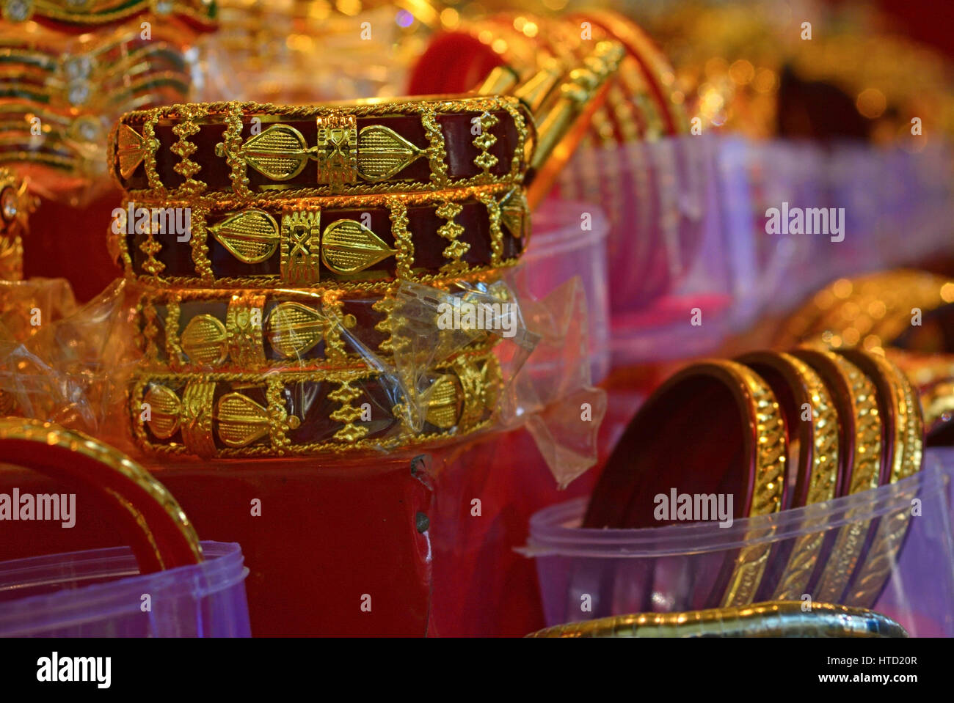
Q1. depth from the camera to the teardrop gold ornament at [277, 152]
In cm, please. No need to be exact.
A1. Around 27 centimeters.

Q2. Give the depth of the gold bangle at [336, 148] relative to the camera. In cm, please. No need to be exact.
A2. Around 27 centimeters.

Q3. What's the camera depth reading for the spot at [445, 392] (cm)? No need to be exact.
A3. Around 28 centimeters.

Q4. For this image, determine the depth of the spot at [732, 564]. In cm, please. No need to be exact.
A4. Around 28 centimeters.

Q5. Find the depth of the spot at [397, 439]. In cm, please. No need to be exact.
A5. Around 28 centimeters.

